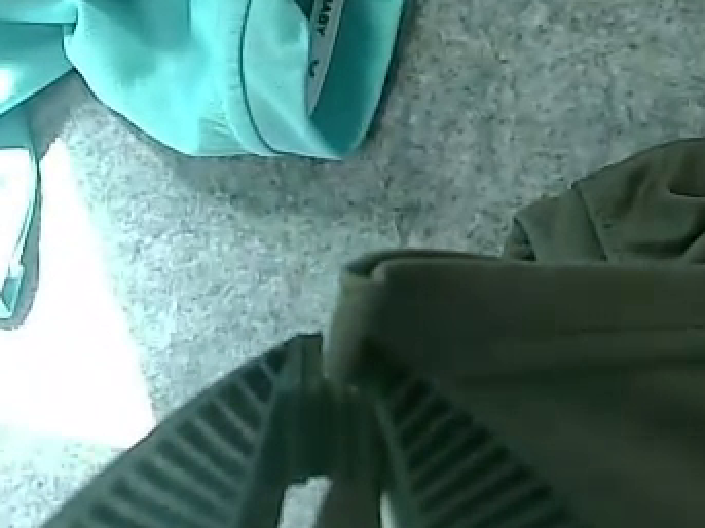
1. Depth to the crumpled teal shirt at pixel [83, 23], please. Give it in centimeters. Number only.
25.8
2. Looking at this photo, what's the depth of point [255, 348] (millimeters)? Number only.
264
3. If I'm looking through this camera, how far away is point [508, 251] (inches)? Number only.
9.8
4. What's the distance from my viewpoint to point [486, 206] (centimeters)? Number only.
25.5
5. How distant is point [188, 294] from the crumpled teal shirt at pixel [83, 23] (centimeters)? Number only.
8.2
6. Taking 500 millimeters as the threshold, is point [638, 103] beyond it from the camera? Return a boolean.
False
